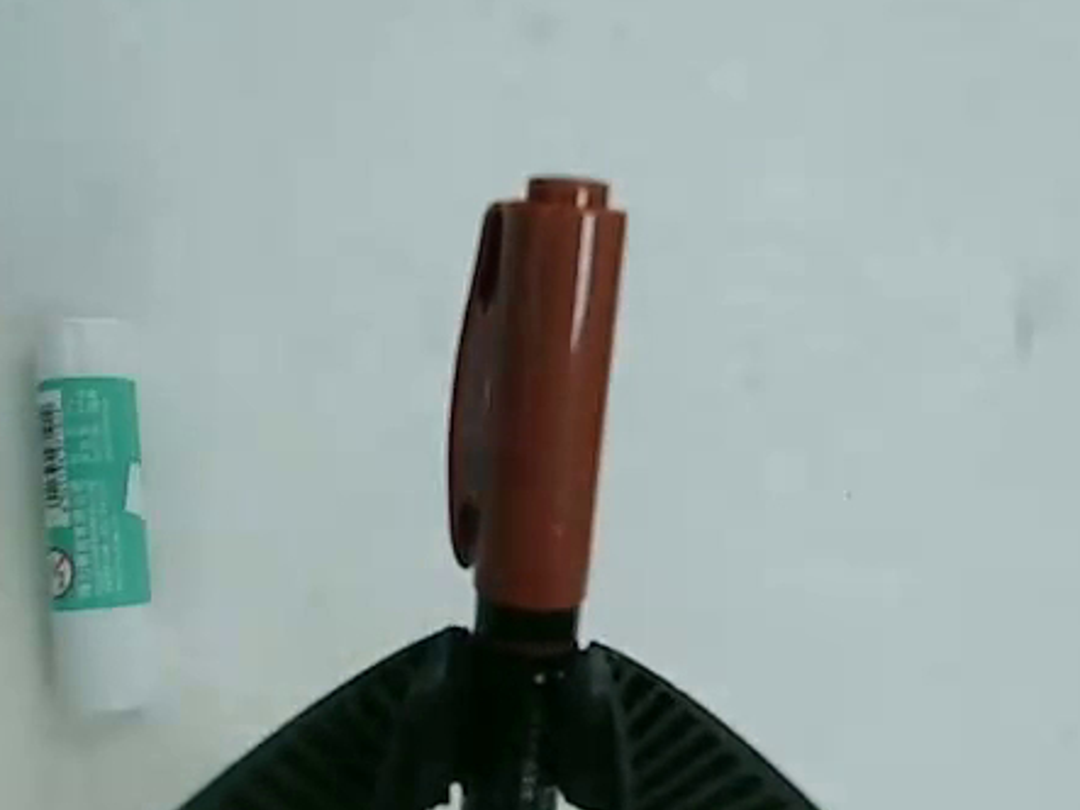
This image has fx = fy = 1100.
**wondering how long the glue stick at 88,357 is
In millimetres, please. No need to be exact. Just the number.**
90

